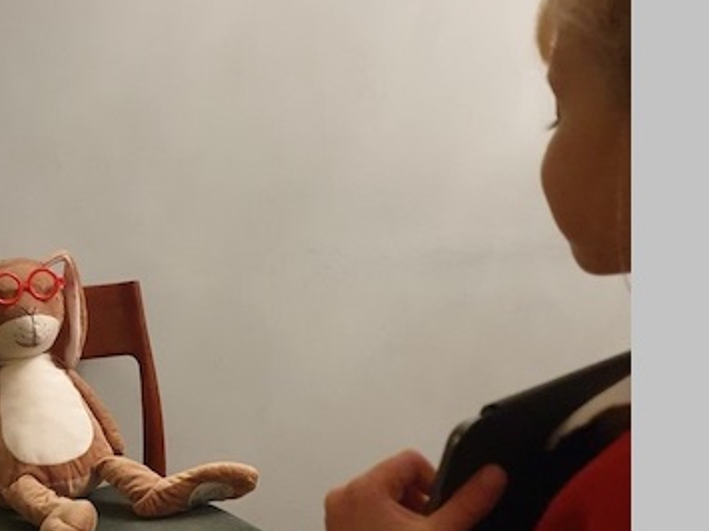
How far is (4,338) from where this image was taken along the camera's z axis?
51.6 inches

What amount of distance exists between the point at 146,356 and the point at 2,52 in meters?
0.29

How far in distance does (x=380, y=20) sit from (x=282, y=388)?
31 cm

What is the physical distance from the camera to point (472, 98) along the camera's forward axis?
3.26ft

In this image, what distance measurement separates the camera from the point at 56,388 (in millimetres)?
1322

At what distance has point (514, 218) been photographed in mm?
964

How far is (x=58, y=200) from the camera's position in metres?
1.15

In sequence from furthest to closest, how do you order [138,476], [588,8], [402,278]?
[138,476], [402,278], [588,8]

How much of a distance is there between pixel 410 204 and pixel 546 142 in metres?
0.18

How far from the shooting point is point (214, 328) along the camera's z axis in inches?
45.8

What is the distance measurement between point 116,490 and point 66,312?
184mm

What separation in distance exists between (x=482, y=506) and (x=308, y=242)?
29cm

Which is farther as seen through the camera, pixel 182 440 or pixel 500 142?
pixel 182 440

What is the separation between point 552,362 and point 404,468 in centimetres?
12

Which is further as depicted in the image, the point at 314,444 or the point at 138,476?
the point at 138,476

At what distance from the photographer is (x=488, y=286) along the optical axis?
102cm

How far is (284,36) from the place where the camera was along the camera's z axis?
3.64 feet

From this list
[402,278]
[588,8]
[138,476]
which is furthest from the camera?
[138,476]

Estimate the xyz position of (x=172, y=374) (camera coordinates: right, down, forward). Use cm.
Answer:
(-16, 10, 119)

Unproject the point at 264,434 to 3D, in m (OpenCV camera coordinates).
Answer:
(-0.08, 0.14, 1.13)

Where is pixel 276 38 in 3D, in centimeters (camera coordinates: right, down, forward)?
(-6, -19, 112)

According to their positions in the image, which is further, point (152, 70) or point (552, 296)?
point (152, 70)

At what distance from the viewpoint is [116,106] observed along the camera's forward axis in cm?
114
